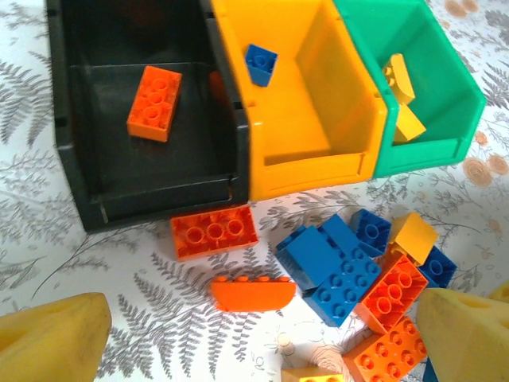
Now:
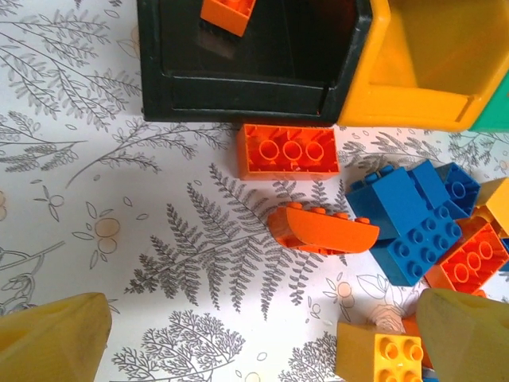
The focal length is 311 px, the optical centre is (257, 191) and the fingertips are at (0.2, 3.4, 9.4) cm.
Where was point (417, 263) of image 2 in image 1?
[340, 305]
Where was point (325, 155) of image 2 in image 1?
[245, 228]
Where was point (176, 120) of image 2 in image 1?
[113, 228]
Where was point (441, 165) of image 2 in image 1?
[357, 211]
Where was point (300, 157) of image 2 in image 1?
[222, 235]
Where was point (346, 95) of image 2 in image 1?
[248, 180]
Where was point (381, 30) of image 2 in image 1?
[258, 131]
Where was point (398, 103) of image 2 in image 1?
[298, 174]
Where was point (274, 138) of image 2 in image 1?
[199, 223]
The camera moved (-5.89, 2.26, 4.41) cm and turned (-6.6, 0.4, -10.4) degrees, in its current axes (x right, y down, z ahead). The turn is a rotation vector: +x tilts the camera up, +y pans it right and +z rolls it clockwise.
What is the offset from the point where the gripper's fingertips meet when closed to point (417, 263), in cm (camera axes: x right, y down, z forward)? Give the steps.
Match in image 1: (340, 305)
Lens distortion: small
With the camera's turn undone = (340, 305) rotated by (6.6, -0.4, 10.4) degrees = (317, 278)
Parallax in x = 317 − 417 = -100 px
Pixels from centre = 317 − 257 = 60 px
Depth = (focal length × move right − pixels from centre × move ahead) / parallax = (311 × (-5.89) − 60 × 4.41) / (-100) = (-1831.79 − 264.6) / (-100) = -2096.39 / (-100) = 21.0 cm
Right of the camera ≈ 11.0 cm
Down from the camera ≈ 4.9 cm
Offset = (right, down, depth) − fingertips = (11.0, 4.9, 21.0) − (0.2, 3.4, 9.4) = (10.8, 1.5, 11.6) cm
Would closing now pinch that exact spot? no
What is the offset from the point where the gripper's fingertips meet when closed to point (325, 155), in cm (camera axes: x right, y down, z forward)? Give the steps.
Match in image 1: (245, 228)
Lens distortion: small
With the camera's turn undone = (245, 228) rotated by (6.6, -0.4, 10.4) degrees = (240, 189)
Parallax in x = 240 − 325 = -85 px
Pixels from centre = 240 − 257 = -17 px
Depth = (focal length × move right − pixels from centre × move ahead) / parallax = (311 × (-5.89) − (-17) × 4.41) / (-85) = (-1831.79 − (-74.97)) / (-85) = -1756.82 / (-85) = 20.7 cm
Right of the camera = (x − centre x) × depth / focal length = (325 − 257) × 20.7 / 311 = 4.5 cm
Down from the camera = (y − centre y) × depth / focal length = (155 − 191) × 20.7 / 311 = -2.4 cm
Offset = (right, down, depth) − fingertips = (4.5, -2.4, 20.7) − (0.2, 3.4, 9.4) = (4.3, -5.8, 11.3) cm
Would closing now pinch that exact spot? no
